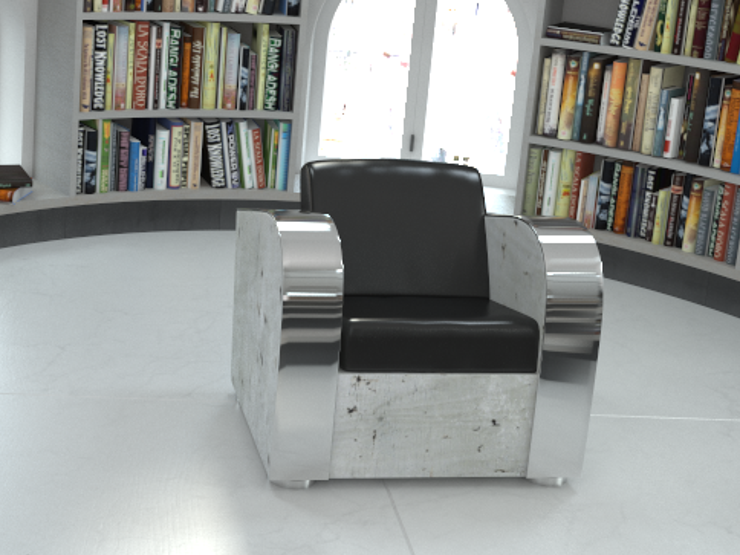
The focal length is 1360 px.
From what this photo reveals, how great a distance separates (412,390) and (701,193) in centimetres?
222

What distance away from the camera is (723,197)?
517cm

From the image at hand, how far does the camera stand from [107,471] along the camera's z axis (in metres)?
3.42

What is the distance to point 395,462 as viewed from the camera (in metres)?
3.47

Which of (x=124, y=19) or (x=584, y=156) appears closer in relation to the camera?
(x=124, y=19)

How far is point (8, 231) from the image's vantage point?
5097 mm

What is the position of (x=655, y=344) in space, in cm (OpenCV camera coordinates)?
(96, 22, 478)

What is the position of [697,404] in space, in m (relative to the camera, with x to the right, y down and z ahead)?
(0.98, 0.38, 4.29)

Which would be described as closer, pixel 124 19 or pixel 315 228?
pixel 315 228

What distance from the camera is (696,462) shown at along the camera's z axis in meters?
3.87

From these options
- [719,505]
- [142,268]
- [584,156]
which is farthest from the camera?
[584,156]

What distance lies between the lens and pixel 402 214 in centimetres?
382

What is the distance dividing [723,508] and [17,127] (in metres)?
3.18

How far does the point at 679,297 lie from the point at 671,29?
3.31 feet

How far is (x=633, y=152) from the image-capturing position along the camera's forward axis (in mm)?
5357

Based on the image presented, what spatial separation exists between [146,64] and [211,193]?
2.01 feet

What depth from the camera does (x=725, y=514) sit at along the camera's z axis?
3587mm

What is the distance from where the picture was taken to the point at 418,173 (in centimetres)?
388

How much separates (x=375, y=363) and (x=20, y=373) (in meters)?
1.19

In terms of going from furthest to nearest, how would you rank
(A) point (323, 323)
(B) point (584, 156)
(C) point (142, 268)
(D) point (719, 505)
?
1. (B) point (584, 156)
2. (C) point (142, 268)
3. (D) point (719, 505)
4. (A) point (323, 323)

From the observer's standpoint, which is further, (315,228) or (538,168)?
(538,168)

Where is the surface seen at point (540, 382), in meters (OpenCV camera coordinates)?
(0.42, 0.26, 3.50)

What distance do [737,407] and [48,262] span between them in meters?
2.44
